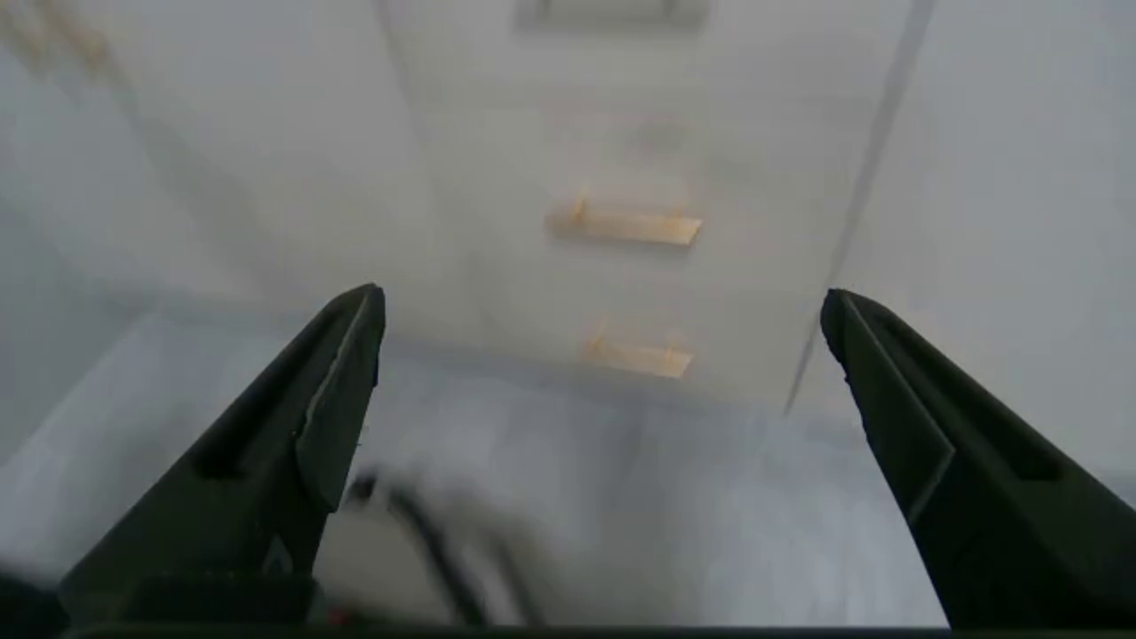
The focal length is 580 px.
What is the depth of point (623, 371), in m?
0.862
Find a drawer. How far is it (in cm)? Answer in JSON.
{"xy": [771, 50], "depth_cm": 43.3}
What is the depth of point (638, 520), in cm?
76.8
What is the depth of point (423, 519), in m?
0.807
